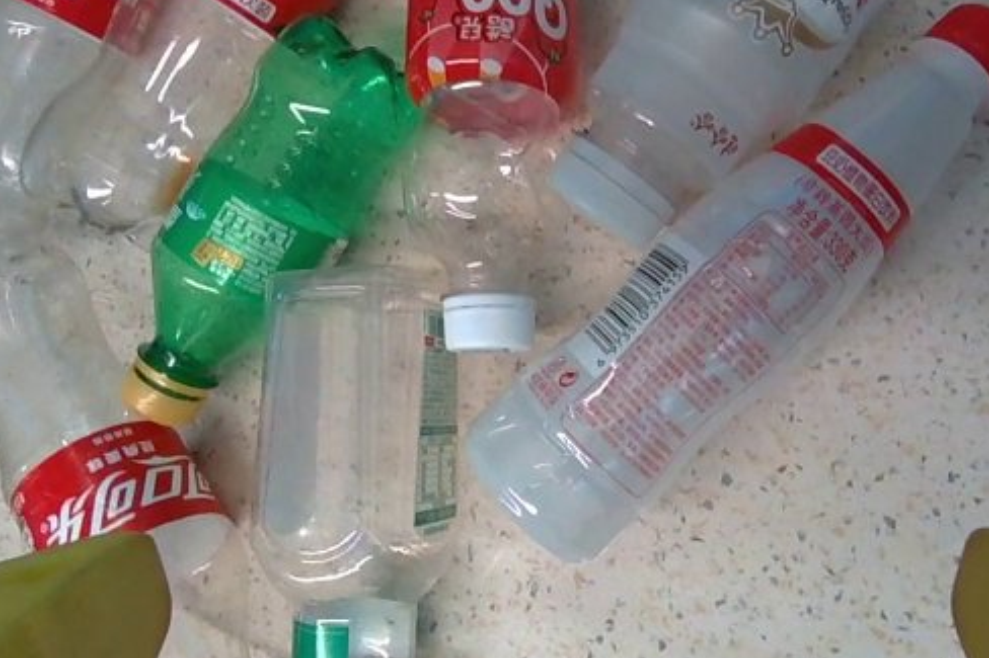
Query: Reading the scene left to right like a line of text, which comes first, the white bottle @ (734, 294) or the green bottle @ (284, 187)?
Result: the green bottle
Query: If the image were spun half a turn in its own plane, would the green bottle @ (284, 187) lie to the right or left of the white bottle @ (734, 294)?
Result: right
